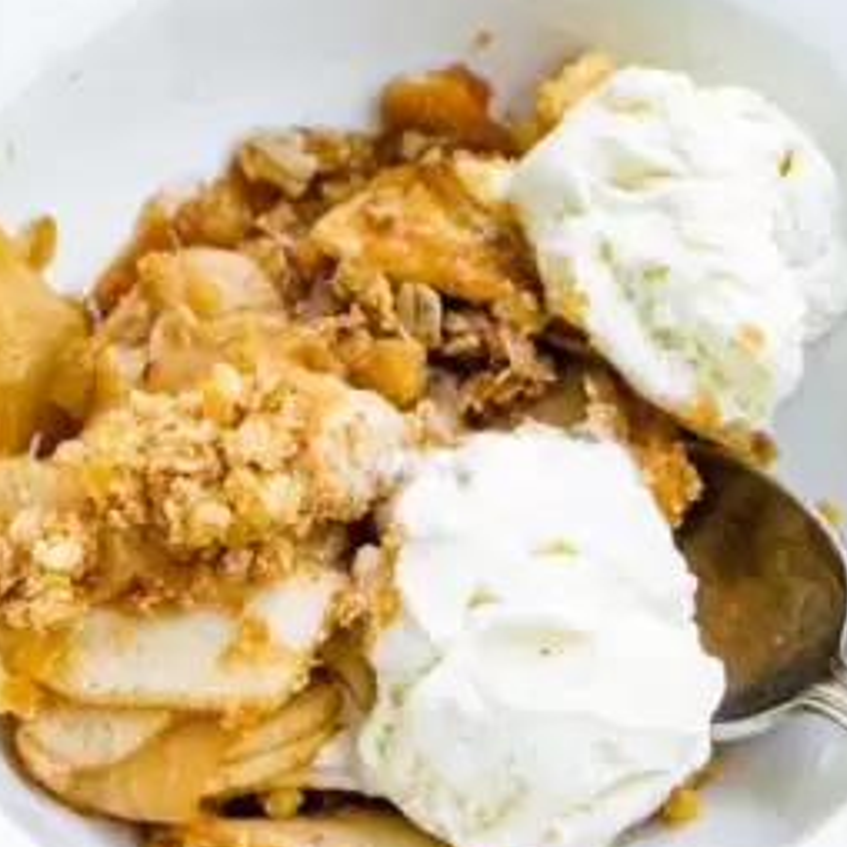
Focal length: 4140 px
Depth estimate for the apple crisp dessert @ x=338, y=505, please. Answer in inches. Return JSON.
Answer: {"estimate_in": 20.7}
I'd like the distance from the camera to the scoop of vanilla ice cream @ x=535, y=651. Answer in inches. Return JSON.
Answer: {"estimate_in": 20.3}
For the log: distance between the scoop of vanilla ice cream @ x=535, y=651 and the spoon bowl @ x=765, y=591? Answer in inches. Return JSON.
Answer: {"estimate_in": 1.8}
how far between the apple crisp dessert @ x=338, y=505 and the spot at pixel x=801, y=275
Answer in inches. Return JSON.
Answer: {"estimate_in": 2.8}
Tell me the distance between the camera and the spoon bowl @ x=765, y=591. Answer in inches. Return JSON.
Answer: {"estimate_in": 21.6}
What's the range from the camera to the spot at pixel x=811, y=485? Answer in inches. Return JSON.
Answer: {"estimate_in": 22.4}
